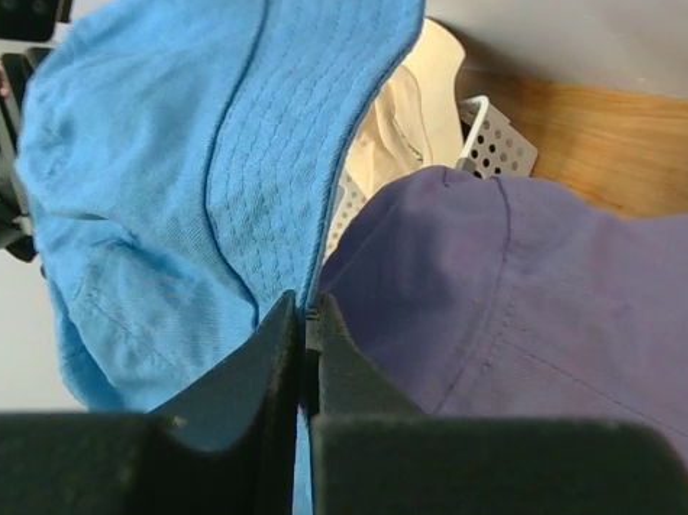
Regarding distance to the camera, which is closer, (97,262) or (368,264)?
(97,262)

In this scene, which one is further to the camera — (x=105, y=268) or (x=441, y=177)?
(x=441, y=177)

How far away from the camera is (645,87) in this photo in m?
0.495

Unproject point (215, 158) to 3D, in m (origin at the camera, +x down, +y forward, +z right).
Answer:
(-0.027, 0.169, -0.035)

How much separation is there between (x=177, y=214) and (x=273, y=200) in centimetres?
3.1

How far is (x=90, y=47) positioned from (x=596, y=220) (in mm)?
186

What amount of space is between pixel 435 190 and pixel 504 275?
2.01 inches

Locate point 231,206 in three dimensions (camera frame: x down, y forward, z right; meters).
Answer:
(-0.014, 0.162, -0.030)

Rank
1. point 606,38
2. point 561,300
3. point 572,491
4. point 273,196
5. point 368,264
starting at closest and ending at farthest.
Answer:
1. point 572,491
2. point 273,196
3. point 561,300
4. point 368,264
5. point 606,38

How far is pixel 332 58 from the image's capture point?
0.161 metres

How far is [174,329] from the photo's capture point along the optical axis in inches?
7.08

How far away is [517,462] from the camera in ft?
0.109

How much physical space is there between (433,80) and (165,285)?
1.588ft

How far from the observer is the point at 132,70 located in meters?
0.196

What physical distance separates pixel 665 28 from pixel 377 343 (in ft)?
1.053

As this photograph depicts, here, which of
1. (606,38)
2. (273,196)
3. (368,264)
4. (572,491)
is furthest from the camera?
(606,38)

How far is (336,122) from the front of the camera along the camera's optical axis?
15.2cm

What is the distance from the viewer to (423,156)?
0.632 meters

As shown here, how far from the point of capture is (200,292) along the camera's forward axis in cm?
17.5

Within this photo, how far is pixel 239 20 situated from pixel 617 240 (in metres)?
0.143

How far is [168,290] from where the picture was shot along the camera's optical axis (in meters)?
0.179

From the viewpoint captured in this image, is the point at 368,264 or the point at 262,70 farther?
the point at 368,264

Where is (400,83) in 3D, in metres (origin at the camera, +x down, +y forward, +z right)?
(-0.186, 0.656, 0.060)
